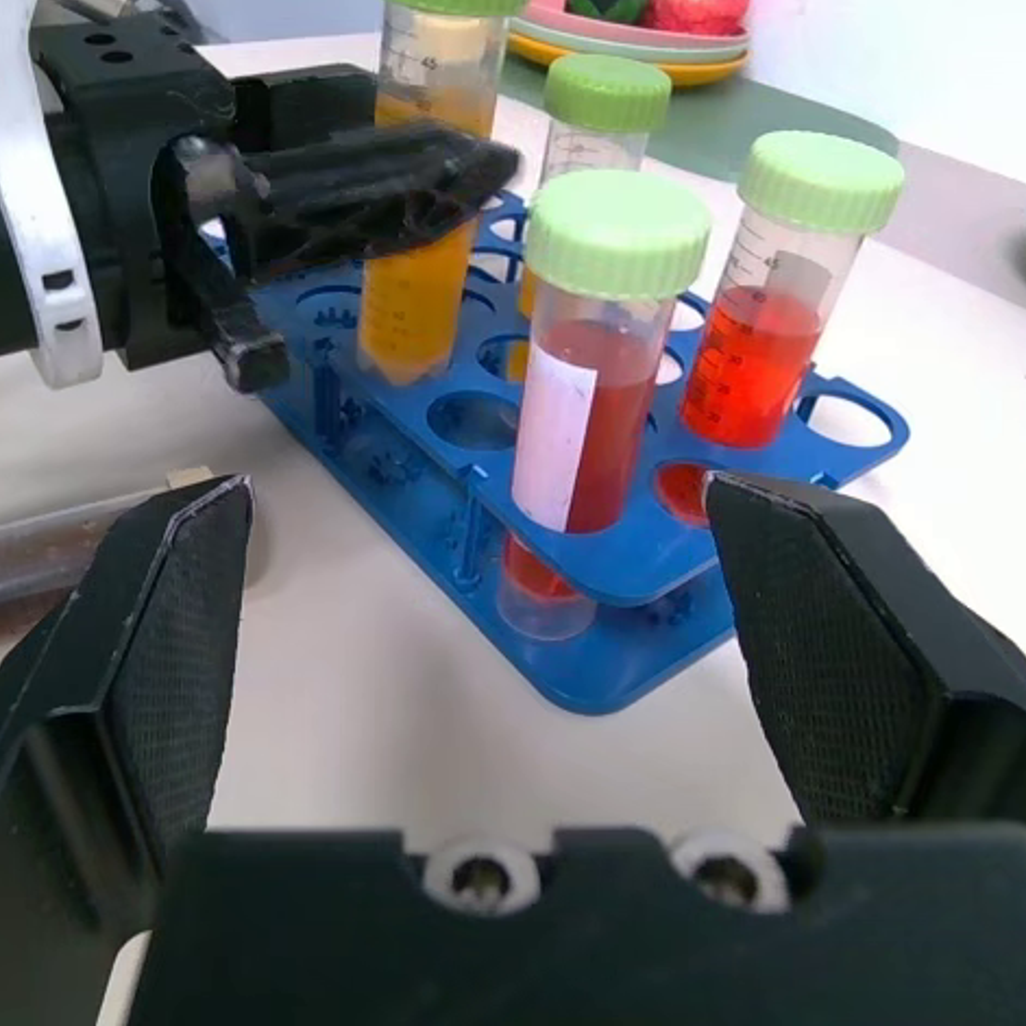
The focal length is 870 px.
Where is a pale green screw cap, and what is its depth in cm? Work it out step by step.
Location: (615, 231)
Opposite edges: (530, 235), (709, 235)
Size in pixels = 709 − 530 = 179 px
Real size ≈ 3.1 cm
Distance = focal length × real size ÷ size in pixels = 870 × 3.1 ÷ 179 = 15.1 cm
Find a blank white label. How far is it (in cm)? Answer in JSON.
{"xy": [556, 406], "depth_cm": 17.4}
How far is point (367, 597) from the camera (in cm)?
23.6
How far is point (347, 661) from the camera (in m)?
0.218
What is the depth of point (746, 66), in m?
0.650
